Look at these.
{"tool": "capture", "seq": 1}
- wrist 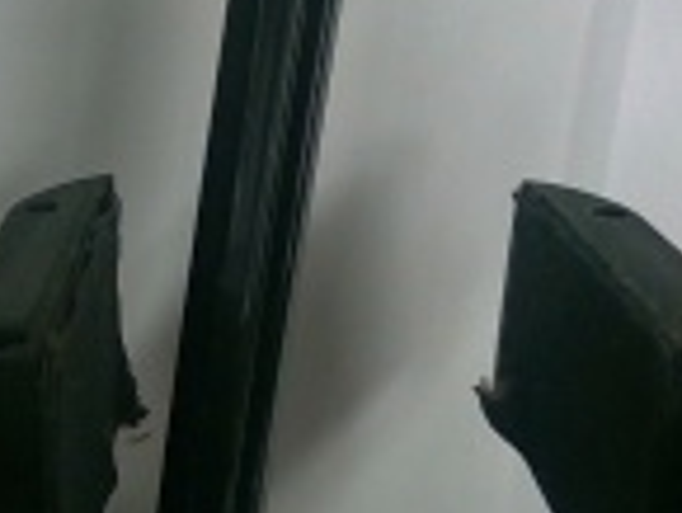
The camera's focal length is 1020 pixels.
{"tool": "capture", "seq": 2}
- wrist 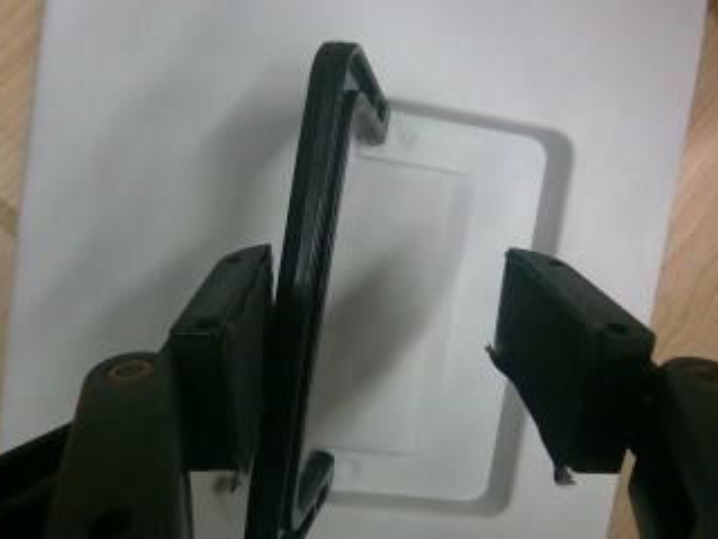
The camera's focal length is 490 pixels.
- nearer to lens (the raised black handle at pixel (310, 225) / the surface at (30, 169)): the raised black handle at pixel (310, 225)
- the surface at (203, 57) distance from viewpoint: 14.4 centimeters
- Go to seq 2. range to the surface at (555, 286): 8.6 centimeters
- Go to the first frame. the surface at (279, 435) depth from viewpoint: 15.6 centimeters
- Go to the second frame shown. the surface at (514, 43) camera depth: 15.3 centimeters
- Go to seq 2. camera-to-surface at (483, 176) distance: 15.6 centimeters
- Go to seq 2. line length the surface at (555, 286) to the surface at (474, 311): 7.2 centimeters
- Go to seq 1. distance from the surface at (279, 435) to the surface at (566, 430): 6.9 centimeters
